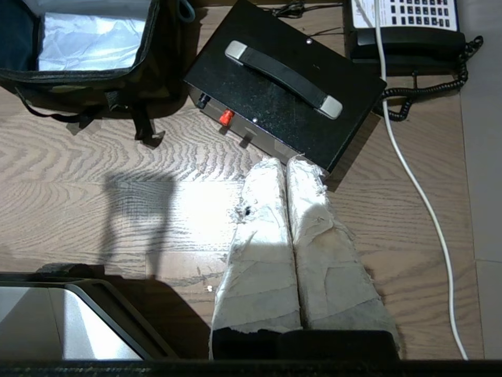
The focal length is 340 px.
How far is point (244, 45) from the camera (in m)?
0.52
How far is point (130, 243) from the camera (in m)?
0.63
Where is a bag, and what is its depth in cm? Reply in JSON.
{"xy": [0, 26], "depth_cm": 58.4}
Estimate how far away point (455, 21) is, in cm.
63.2
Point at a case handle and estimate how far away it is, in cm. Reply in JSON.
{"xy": [240, 53], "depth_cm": 51.2}
